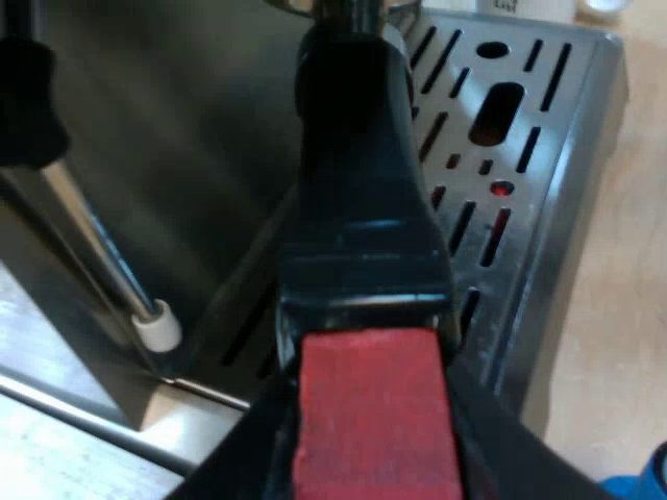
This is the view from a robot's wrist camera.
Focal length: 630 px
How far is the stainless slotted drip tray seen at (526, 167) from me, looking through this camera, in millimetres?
303 mm.
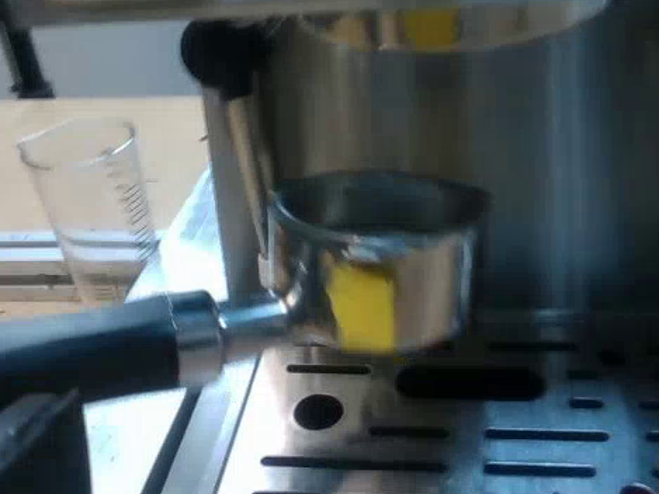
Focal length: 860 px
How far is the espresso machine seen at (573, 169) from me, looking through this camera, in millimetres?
320 mm.
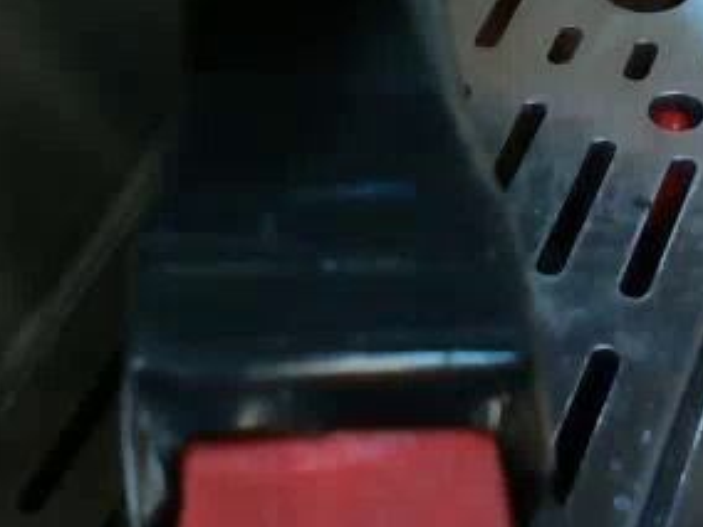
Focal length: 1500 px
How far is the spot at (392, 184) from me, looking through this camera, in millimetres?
110 mm.
